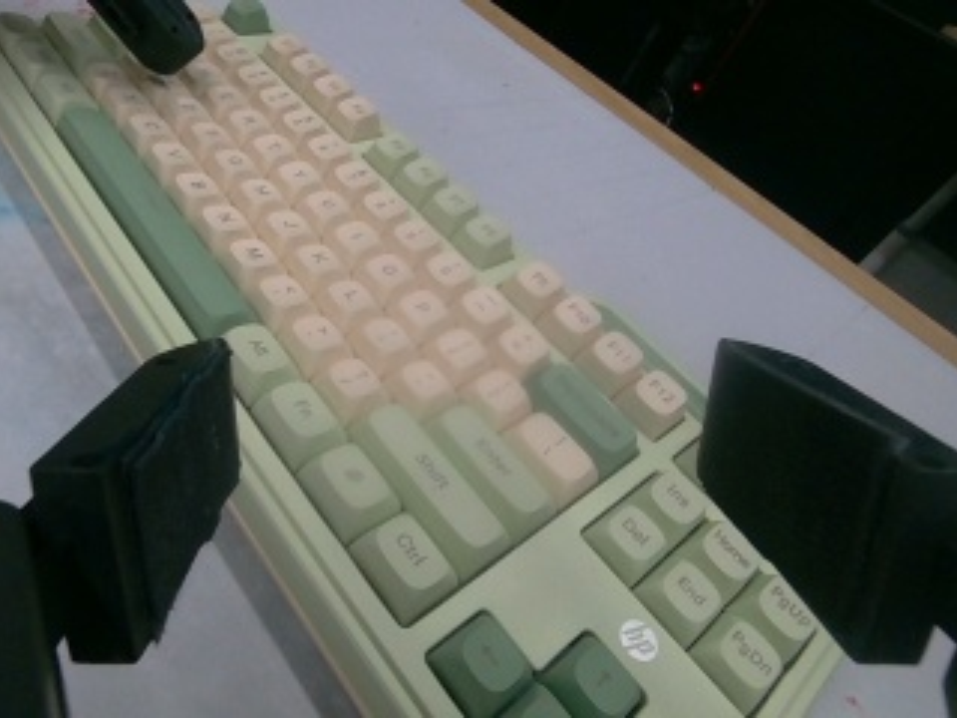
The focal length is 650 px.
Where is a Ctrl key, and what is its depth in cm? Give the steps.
Location: (402, 563)
Opposite edges: (378, 528), (431, 604)
Apparent span = sqrt((431 - 378)^2 + (604 - 528)^2) = 93 px
Actual span ≈ 2.1 cm
Distance from the camera = focal length * actual span / apparent span = 650 * 2.1 / 93 = 14.7 cm
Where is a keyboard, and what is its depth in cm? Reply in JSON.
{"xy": [518, 572], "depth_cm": 16.4}
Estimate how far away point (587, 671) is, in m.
0.146
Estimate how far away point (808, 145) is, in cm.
156.1
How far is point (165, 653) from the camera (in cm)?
14.9
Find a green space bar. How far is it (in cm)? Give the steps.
Location: (195, 282)
Opposite edges: (129, 237), (171, 207)
Apparent span = sqrt((171 - 129)^2 + (237 - 207)^2) = 52 px
Actual span ≈ 1.6 cm
Distance from the camera = focal length * actual span / apparent span = 650 * 1.6 / 52 = 20.0 cm
